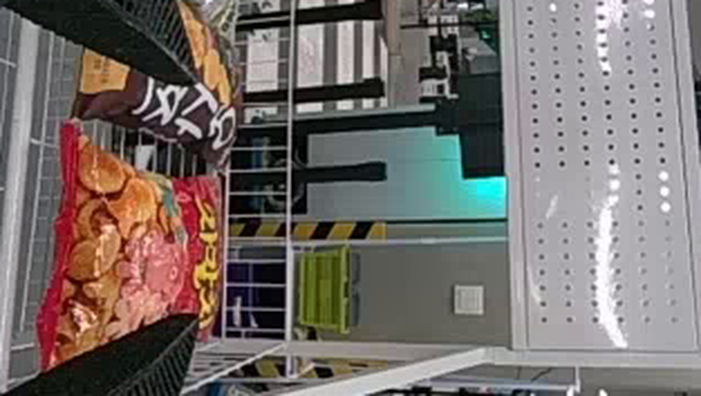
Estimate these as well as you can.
- Distance of point (505,92) from the lens?
- 0.52 metres
- Distance of point (621,52) from the lens?
- 0.49 metres
- Distance of point (435,305) from the lens?
- 2.15 metres
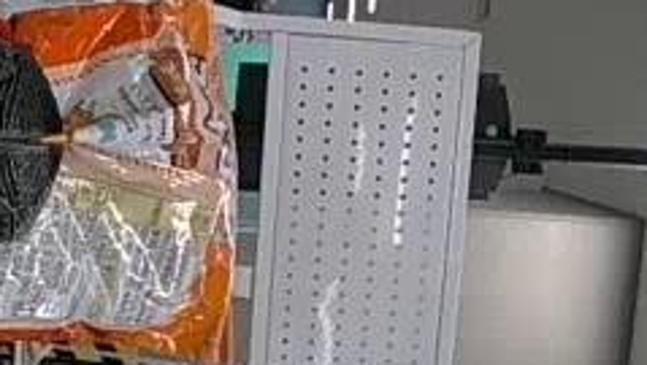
- Distance of point (407,79) from the lens?
- 0.55 metres
- Distance of point (442,201) from the lens?
- 0.58 metres
- Distance of point (385,228) from the lens?
- 0.57 metres
